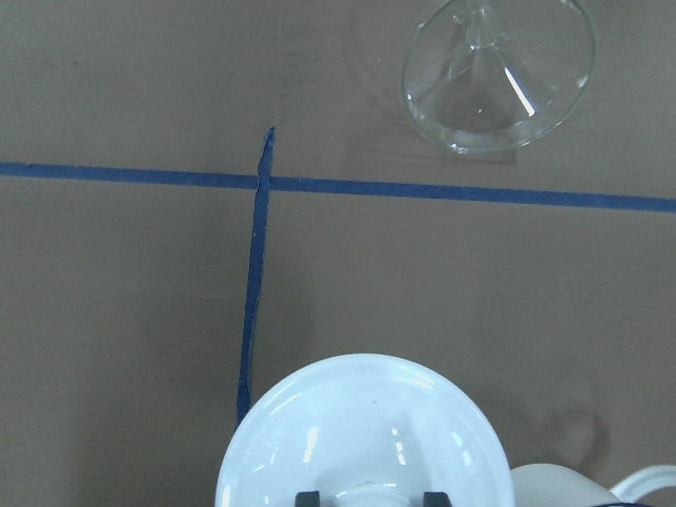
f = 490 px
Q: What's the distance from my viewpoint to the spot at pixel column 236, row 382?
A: About 325 mm.
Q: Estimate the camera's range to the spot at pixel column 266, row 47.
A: Somewhere near 354 mm.
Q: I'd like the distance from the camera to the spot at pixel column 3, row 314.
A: Roughly 334 mm.
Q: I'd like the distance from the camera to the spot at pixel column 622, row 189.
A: 337 mm, roughly.
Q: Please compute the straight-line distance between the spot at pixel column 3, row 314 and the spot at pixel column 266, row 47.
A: They're about 260 mm apart.
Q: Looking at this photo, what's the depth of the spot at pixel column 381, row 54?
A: Looks like 352 mm.
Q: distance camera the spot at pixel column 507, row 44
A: I'd estimate 349 mm.
